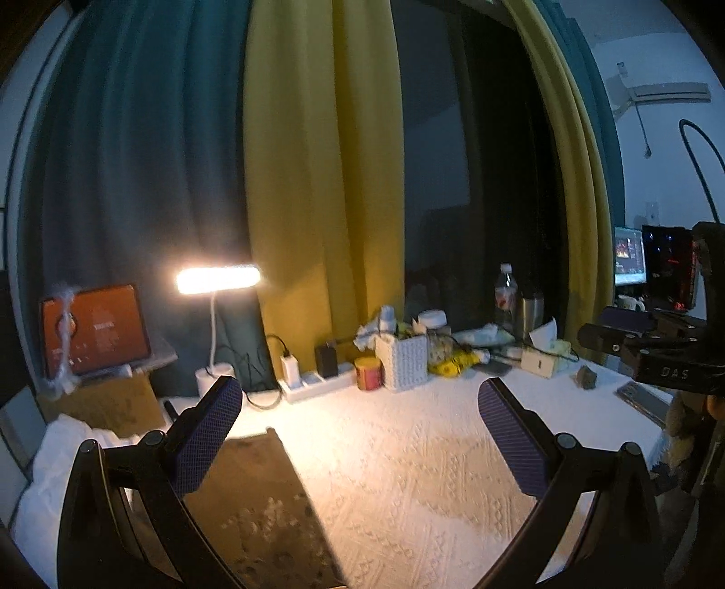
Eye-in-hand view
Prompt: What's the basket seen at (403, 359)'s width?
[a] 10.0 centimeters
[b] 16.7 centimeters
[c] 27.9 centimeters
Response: a

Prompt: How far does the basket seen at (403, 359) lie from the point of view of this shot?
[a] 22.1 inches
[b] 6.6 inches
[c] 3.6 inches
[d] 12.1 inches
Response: a

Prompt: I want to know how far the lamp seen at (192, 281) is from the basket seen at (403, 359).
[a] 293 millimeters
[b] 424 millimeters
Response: b

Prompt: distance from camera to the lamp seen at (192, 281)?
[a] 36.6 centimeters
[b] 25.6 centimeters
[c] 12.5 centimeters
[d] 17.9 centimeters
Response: a

